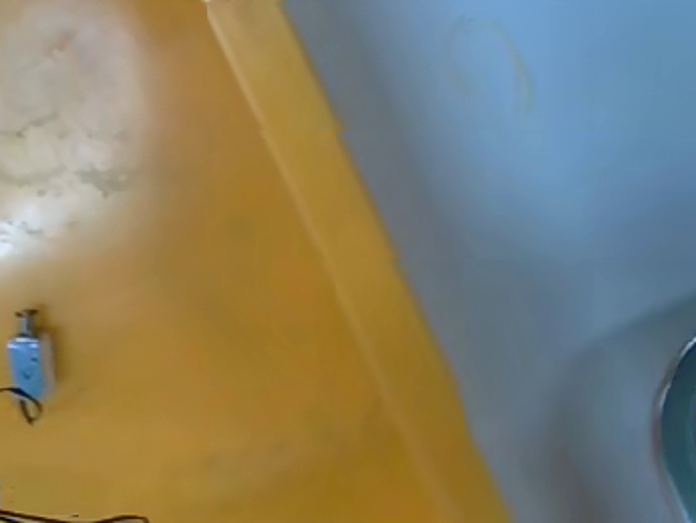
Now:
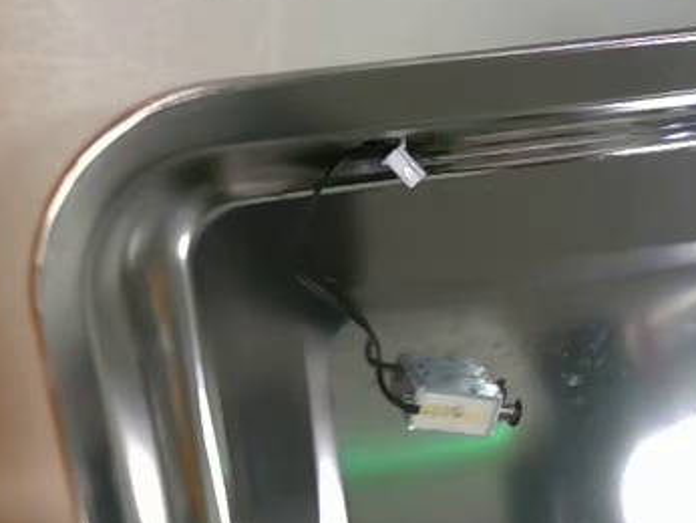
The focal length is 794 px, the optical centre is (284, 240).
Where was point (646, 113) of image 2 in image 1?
out of view
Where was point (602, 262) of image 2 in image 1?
out of view
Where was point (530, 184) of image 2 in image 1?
out of view
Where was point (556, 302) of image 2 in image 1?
out of view
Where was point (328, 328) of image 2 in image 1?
out of view
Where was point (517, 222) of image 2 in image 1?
out of view
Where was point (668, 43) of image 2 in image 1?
out of view
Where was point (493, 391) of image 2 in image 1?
out of view
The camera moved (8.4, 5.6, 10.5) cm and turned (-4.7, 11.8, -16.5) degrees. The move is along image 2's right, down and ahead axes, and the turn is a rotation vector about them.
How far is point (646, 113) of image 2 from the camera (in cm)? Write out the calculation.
Same point in image 1: out of view, so can't triangulate
Estimated depth ≈ 17.3 cm
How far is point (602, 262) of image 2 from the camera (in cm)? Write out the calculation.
Same point in image 1: out of view, so can't triangulate
Estimated depth ≈ 18.7 cm
